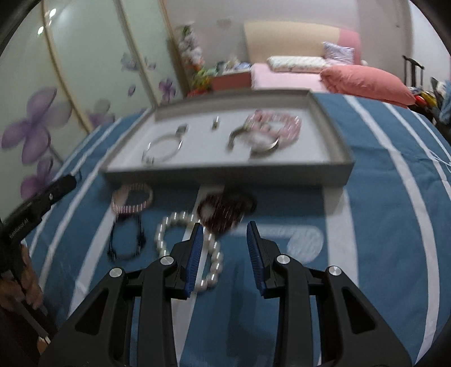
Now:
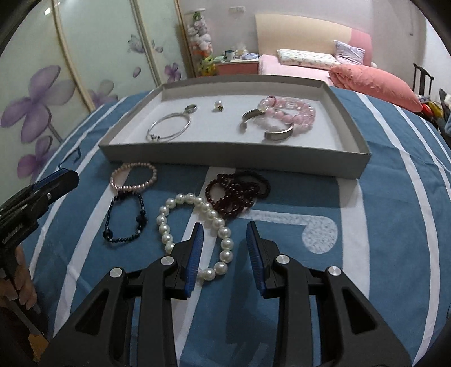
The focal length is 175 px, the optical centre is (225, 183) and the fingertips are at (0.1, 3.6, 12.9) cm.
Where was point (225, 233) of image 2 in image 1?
[215, 249]
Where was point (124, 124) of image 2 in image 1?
[121, 147]
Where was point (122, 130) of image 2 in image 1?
[119, 152]
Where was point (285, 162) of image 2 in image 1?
[270, 178]
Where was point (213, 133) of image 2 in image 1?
[203, 152]
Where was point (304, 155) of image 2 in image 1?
[289, 168]
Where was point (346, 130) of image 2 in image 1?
[331, 138]
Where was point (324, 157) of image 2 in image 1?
[309, 169]
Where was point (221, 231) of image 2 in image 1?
[211, 247]
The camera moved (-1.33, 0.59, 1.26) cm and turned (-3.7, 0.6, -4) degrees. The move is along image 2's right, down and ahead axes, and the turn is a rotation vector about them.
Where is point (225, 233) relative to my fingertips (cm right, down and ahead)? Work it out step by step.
Match in image 1: (215, 249)
Lens distortion: small
Without the rotation = (215, 249) rotated by (3.7, -0.6, 4) degrees = (209, 236)
Disparity in x = 209 - 225 = -16 px
Pixels from centre = 209 - 225 = -16 px
Depth = (focal length * move right - pixels from centre * move ahead) / disparity = (175 * (-1.33) - (-16) * 1.26) / (-16) = (-232.75 - (-20.16)) / (-16) = -212.59 / (-16) = 13.3 cm
Right of the camera = (x - centre x) * depth / focal length = (225 - 225) * 13.3 / 175 = 0.0 cm
Down from the camera = (y - centre y) * depth / focal length = (233 - 183) * 13.3 / 175 = 3.8 cm
Offset = (right, down, depth) - fingertips = (0.0, 3.8, 13.3) - (0.1, 3.6, 12.9) = (-0.1, 0.2, 0.4) cm
Between the fingers? yes
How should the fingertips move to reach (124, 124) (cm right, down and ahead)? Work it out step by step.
Match in image 1: (121, 147)
Lens distortion: too large to triangulate
Depth by eye ~ 23.8 cm
Right of the camera ~ -16.5 cm
Down from the camera ~ -9.5 cm
Offset = (right, down, depth) - fingertips = (-16.5, -9.5, 23.8) - (0.1, 3.6, 12.9) = (-16.6, -13.1, 10.9) cm
Between the fingers? no
